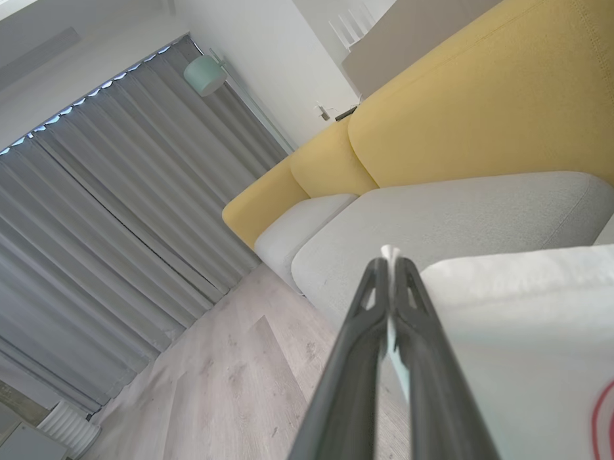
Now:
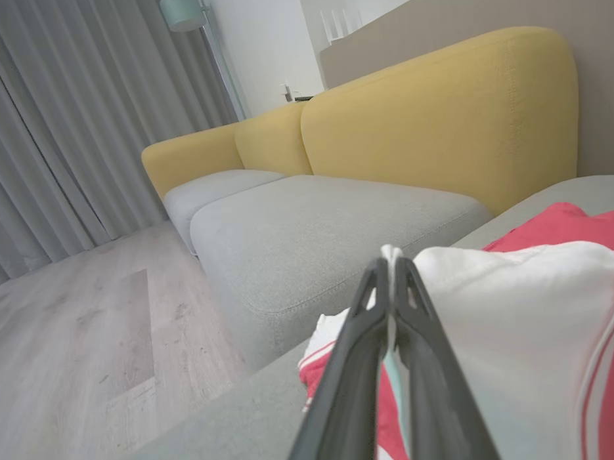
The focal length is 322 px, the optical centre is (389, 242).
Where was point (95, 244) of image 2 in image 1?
[213, 303]
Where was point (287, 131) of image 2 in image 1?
[340, 153]
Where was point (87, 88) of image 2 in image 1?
[157, 176]
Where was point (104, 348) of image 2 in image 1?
[262, 401]
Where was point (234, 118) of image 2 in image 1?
[283, 153]
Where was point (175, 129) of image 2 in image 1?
[238, 182]
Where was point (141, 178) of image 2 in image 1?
[227, 235]
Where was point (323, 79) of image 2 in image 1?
[354, 88]
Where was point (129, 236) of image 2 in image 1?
[236, 287]
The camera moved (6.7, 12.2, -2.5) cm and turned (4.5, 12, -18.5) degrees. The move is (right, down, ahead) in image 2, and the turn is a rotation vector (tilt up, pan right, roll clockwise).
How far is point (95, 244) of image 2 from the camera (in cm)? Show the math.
Match in image 1: (213, 303)
Lens distortion: too large to triangulate
Estimated depth ≈ 271.2 cm
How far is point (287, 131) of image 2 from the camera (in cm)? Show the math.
Match in image 1: (340, 153)
Lens distortion: small
Without the rotation = (340, 153) rotated by (-4.5, -12, 18.5) degrees = (299, 154)
Disparity in y = 154 - 131 = 23 px
Pixels from centre = 154 - 242 = -88 px
Depth = (focal length · move down - pixels from centre · move ahead) / disparity = (322 · 12.2 - (-88) · (-2.5)) / 23 = (3928.4 - 220) / 23 = 3708.4 / 23 = 161.2 cm
